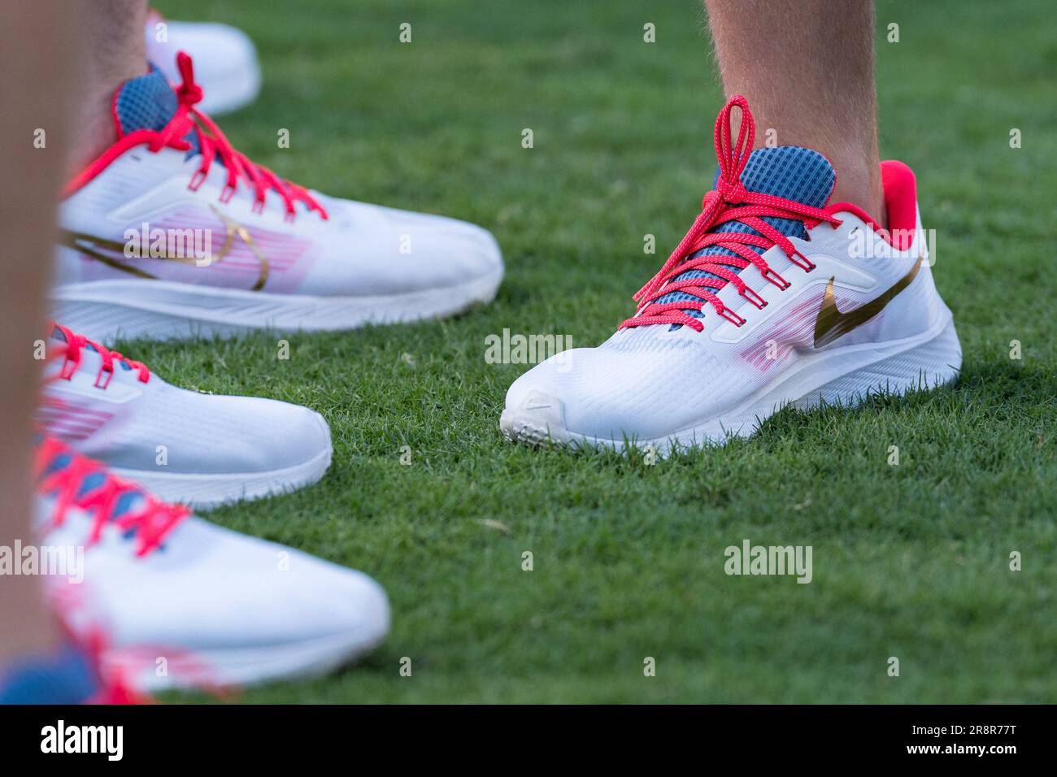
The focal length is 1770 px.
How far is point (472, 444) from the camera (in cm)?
101.0
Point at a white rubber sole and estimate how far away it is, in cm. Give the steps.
Pixel: (781, 393)
Opposite edges: (511, 441), (959, 355)
Size in the image = √((959 − 511)² + (441 − 355)²) = 456 px
Actual size ≈ 27.0 cm
Distance from the camera = focal length × actual size ÷ size in the image = 1770 × 27.0 ÷ 456 = 104.8 cm
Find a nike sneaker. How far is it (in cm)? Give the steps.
Pixel: (754, 314)
Opposite edges: (506, 435), (922, 232)
Size in the image = √((922 − 506)² + (435 − 232)²) = 463 px
Actual size ≈ 27.0 cm
Distance from the camera = focal length × actual size ÷ size in the image = 1770 × 27.0 ÷ 463 = 103.2 cm
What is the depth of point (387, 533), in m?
0.903
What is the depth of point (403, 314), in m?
1.233
